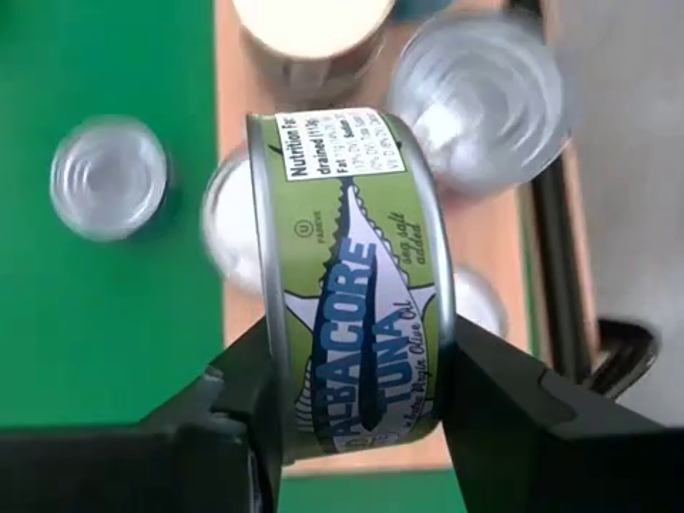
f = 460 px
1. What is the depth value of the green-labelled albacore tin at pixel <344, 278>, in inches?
~3 inches
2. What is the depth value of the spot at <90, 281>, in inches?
~13 inches
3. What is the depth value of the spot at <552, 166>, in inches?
~14 inches
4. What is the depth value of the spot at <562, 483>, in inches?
~2 inches
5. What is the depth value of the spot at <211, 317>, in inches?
~14 inches
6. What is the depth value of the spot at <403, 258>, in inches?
~3 inches
